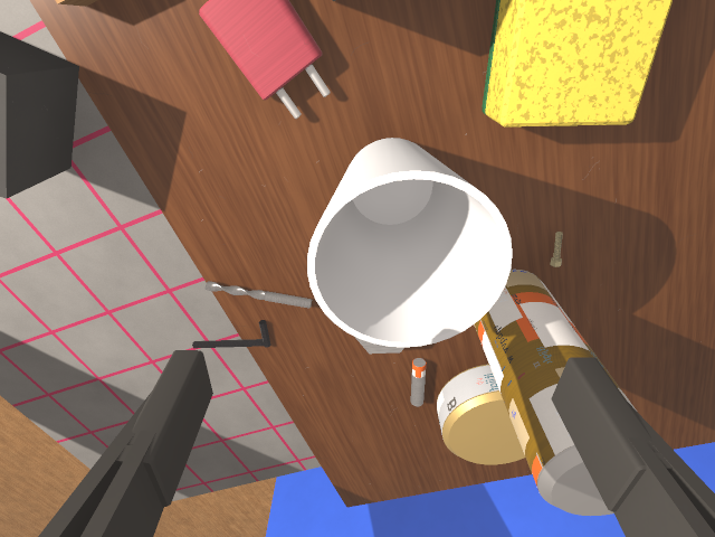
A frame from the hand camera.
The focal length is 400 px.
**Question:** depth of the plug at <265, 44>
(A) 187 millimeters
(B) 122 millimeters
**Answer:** (A)

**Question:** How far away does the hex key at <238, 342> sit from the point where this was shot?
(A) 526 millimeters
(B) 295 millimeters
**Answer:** (B)

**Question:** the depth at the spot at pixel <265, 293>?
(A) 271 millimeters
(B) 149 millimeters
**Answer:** (A)

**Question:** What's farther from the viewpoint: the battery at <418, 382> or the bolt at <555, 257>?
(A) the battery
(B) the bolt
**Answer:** (A)

